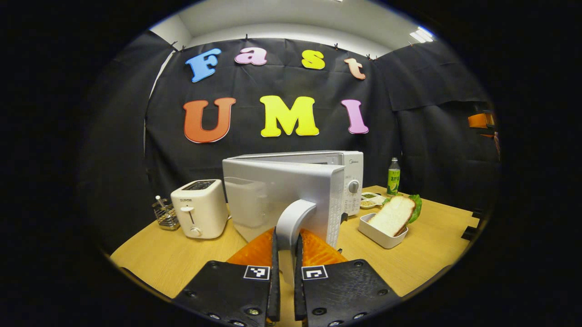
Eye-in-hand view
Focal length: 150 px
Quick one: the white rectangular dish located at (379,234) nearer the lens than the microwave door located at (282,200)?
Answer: nope
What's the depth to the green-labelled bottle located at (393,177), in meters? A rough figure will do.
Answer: 0.51 meters
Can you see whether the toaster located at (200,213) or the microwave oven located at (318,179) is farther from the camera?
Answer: the toaster
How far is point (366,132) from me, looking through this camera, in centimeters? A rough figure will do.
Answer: 84 centimeters
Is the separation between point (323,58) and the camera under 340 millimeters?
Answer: nope
